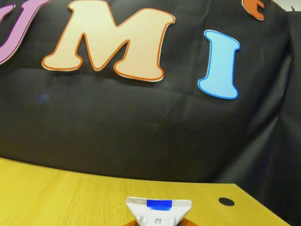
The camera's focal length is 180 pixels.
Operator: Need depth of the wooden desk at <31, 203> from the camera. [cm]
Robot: Looks like 26.0 centimeters.
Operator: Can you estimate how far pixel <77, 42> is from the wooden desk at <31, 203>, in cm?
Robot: Roughly 46.6 centimeters.
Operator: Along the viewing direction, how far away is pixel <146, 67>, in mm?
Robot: The camera is 469 millimeters from pixel <146, 67>.
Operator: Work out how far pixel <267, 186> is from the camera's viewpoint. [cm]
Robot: About 55.3 centimeters.
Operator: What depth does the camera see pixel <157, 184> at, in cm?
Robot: Maybe 48.3 centimeters.
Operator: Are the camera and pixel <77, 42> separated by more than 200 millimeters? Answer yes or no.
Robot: Yes
